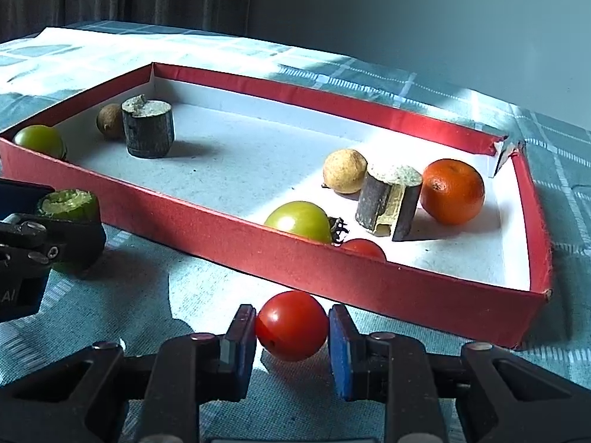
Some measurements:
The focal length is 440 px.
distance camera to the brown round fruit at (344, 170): 26.8 cm
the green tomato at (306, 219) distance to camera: 19.7 cm
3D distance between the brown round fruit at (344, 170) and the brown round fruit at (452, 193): 6.7 cm
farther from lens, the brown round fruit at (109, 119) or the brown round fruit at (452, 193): The brown round fruit at (109, 119)
